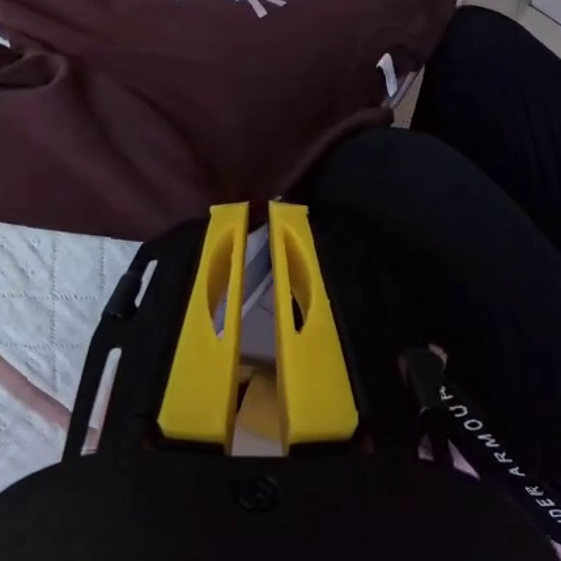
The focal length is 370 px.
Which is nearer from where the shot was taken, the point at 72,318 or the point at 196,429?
the point at 196,429

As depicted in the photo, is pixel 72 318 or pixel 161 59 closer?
pixel 72 318

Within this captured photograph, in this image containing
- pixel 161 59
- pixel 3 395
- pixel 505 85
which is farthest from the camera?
pixel 505 85

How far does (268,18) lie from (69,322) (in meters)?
0.31

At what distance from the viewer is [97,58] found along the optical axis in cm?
24.1

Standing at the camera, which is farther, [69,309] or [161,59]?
[161,59]

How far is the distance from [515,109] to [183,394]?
0.52m

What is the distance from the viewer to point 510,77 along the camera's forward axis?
1.265 feet

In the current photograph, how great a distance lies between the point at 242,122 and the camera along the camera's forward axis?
259 mm

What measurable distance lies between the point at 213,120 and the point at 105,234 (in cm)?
11.5

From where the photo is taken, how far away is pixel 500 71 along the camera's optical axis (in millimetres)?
393

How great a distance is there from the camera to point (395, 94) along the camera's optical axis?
0.39 metres

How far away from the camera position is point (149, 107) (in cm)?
23.1

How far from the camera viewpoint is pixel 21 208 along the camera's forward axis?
0.655ft

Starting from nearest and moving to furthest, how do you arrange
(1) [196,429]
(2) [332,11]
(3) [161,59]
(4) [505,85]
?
(1) [196,429] < (3) [161,59] < (2) [332,11] < (4) [505,85]

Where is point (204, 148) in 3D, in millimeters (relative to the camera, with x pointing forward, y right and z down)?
(244, -53, -93)

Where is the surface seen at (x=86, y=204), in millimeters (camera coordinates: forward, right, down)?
(212, -125, -46)

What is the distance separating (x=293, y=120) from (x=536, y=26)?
2.50 meters

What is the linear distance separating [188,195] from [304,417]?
0.19 m

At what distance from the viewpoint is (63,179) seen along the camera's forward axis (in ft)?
0.69

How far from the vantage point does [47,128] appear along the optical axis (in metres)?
0.21

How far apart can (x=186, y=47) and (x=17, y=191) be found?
0.18 meters

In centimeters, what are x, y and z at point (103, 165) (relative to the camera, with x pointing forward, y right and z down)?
(21.5, -11.7, -7.3)
